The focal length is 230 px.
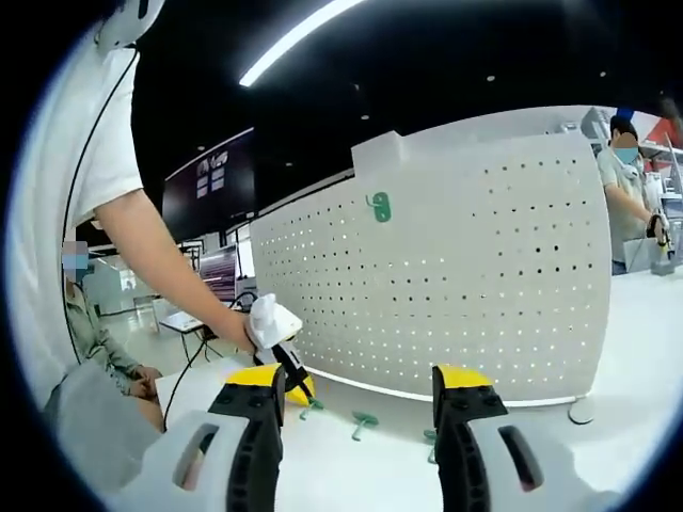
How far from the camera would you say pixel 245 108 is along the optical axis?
76.13 inches

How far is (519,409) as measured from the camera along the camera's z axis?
0.686 ft

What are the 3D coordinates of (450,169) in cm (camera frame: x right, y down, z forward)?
(12.5, -12.0, 25.6)

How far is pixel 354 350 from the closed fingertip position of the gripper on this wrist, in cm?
27.9

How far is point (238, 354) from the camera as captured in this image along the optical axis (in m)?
0.583

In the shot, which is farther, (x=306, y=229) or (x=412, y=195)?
(x=306, y=229)

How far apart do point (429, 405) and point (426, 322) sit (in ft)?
0.472

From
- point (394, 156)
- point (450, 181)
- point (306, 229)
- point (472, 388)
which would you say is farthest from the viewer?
point (394, 156)

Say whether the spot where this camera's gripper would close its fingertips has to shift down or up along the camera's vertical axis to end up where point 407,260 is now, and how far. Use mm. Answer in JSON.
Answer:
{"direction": "up", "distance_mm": 56}

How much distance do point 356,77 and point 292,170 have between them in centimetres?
202.7

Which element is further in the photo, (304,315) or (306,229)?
(304,315)

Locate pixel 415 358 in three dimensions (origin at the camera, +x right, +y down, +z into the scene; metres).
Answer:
(0.095, 0.150, 0.316)

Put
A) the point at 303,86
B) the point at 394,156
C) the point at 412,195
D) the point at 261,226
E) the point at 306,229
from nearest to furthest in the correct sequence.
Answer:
1. the point at 412,195
2. the point at 306,229
3. the point at 261,226
4. the point at 303,86
5. the point at 394,156

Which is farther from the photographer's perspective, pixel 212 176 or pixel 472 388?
pixel 212 176

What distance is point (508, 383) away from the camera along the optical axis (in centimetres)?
23.0

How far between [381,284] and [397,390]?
19.3 centimetres

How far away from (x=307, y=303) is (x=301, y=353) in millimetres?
138

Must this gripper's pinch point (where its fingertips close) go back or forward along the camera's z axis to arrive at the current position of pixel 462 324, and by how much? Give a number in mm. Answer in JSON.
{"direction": "forward", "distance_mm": 143}

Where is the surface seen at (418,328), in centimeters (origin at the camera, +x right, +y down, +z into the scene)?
(9.4, 9.7, 30.9)

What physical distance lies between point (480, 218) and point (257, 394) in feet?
0.919

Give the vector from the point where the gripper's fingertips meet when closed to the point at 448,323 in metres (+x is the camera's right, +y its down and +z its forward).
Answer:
(0.118, 0.030, 0.155)

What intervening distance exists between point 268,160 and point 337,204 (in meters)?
3.418

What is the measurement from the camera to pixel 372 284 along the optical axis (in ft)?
1.141

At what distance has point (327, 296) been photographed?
0.409 m

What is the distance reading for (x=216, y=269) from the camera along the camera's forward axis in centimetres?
82.1

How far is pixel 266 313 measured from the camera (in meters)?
0.298

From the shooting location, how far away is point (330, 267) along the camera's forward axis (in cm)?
39.5
